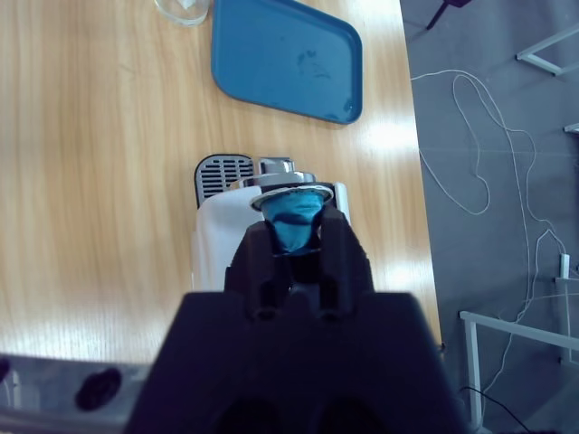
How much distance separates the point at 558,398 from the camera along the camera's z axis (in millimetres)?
2126

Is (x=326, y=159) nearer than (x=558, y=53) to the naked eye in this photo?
Yes

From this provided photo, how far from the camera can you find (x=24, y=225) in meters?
0.265

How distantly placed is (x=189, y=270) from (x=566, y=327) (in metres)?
3.189

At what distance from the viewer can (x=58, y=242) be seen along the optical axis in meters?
0.277

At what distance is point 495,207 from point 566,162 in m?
1.273

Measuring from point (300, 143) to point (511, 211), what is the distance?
7.182ft

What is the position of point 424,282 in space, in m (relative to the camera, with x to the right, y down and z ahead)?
(0.237, 0.098, 0.498)

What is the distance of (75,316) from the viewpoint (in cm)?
28.0

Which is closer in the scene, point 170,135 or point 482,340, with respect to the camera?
point 170,135

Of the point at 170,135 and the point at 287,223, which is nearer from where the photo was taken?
the point at 287,223

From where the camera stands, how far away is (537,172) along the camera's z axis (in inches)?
83.93

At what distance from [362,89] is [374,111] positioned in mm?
46

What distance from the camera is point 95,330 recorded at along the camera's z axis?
287 mm

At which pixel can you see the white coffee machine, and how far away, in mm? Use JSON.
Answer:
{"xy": [218, 258], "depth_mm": 170}

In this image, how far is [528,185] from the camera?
2.062m

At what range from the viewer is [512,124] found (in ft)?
6.586

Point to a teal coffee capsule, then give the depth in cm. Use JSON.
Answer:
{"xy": [293, 215], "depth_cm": 10.6}

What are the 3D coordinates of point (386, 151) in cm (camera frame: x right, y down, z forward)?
(15.9, -13.9, 47.4)
